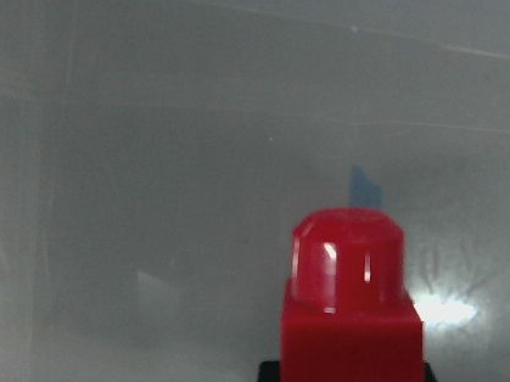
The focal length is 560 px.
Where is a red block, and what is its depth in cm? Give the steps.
Location: (351, 346)
Endpoints: (281, 343), (422, 343)
Size in the image = 422 - 281 = 141 px
Physical size ≈ 3.2 cm
Distance = focal length * physical size / size in the image = 560 * 3.2 / 141 = 12.7 cm
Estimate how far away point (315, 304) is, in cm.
13.5
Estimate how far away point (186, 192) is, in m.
0.162
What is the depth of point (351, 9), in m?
0.162
